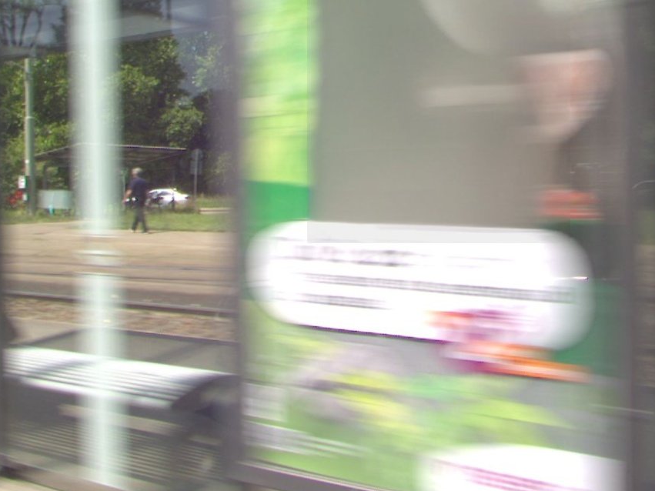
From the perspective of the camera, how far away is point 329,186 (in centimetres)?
243

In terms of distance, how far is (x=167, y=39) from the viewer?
4884mm

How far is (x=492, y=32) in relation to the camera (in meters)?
2.17

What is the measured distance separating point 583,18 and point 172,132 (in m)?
59.6

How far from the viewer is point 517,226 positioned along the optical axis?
217 cm

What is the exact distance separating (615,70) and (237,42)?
123 centimetres

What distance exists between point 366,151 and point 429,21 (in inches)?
17.0

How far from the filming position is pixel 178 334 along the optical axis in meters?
8.40

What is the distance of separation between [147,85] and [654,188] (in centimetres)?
6131

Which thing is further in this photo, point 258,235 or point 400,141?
point 258,235

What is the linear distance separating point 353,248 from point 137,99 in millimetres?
60064

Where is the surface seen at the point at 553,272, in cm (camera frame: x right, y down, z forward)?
(63, 7, 213)

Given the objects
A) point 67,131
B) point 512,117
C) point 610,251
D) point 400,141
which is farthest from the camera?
point 67,131

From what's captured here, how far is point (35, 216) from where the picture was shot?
30.1 m

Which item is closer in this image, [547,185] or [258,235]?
[547,185]

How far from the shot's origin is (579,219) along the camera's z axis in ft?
6.83

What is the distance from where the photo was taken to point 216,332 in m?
8.47

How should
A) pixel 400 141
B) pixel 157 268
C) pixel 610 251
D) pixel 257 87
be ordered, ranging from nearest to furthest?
pixel 610 251 < pixel 400 141 < pixel 257 87 < pixel 157 268

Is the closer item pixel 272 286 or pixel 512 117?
pixel 512 117

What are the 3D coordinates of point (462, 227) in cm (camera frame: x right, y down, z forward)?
(40, -5, 225)

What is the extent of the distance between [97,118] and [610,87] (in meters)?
1.97

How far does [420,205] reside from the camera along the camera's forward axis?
7.60 ft

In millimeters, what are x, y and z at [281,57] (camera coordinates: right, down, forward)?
(-155, -611, 2517)
